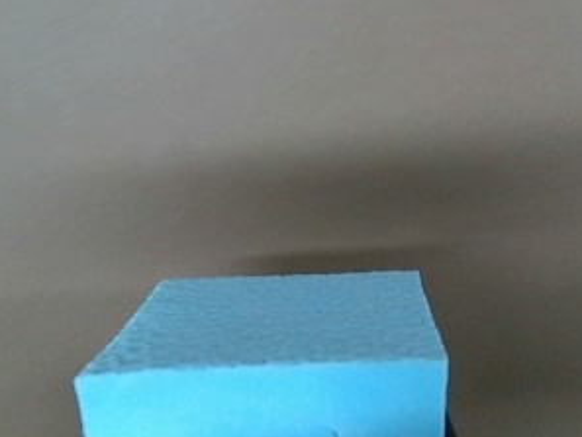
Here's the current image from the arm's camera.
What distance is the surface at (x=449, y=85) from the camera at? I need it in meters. Roughly 0.234 m.
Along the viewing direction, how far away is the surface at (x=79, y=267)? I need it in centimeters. About 24.1 cm from the camera.
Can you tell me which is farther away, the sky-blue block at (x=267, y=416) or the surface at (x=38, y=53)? The surface at (x=38, y=53) sits farther back.
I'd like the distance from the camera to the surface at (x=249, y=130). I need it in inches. I'd estimate 9.2 in.
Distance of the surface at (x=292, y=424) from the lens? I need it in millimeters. It's 123 mm away.
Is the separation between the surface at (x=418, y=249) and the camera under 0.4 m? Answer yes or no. Yes
